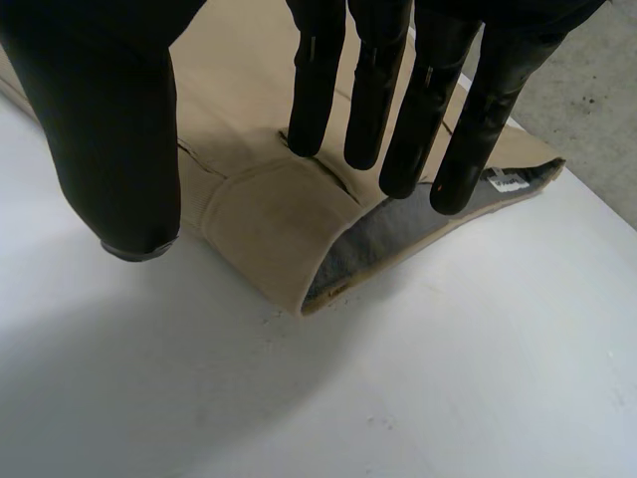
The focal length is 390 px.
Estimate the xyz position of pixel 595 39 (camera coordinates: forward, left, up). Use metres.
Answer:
(0.495, -0.358, 0.250)

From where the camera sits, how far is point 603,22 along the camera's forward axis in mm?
487

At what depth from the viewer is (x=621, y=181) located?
51.2 cm

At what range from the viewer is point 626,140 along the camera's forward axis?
0.499 meters

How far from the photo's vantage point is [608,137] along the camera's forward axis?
1.675 feet

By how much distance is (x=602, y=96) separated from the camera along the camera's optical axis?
50.4 cm

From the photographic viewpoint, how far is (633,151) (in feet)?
1.631

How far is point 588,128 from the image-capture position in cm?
52.2

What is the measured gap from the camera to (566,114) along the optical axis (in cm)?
53.3

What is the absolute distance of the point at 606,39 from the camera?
489mm
